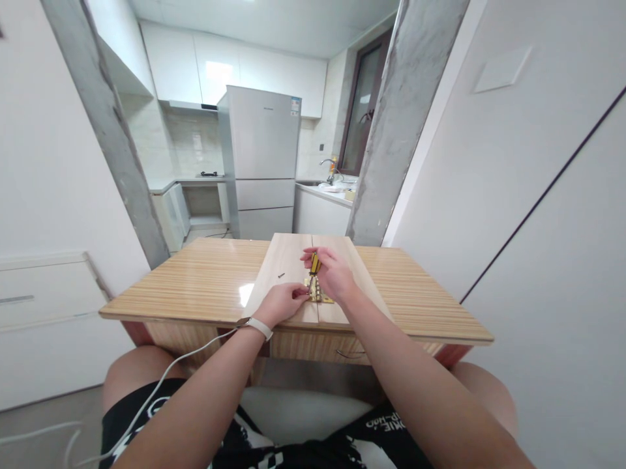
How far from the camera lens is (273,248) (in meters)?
0.77

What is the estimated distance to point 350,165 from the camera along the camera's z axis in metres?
2.25

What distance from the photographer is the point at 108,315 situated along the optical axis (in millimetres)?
441

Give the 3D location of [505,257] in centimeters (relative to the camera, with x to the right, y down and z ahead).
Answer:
(58.1, 9.1, 68.5)

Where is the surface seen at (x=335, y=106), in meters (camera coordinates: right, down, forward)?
(0.219, -1.698, 2.037)

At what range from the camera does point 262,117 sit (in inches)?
55.18

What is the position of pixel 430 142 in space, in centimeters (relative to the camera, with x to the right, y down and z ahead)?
(40.3, -42.5, 74.4)

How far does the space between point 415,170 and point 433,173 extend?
0.06 meters

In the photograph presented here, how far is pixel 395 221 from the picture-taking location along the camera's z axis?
0.93m

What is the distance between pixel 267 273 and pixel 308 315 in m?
0.21

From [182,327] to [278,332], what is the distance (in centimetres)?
23.8

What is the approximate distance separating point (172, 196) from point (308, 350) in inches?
78.49

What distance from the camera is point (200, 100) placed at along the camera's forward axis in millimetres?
1790

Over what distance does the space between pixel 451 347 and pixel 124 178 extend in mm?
983

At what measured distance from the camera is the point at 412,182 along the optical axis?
2.702 feet

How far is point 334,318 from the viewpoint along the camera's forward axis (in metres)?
0.46

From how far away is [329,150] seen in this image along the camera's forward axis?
229.1 centimetres
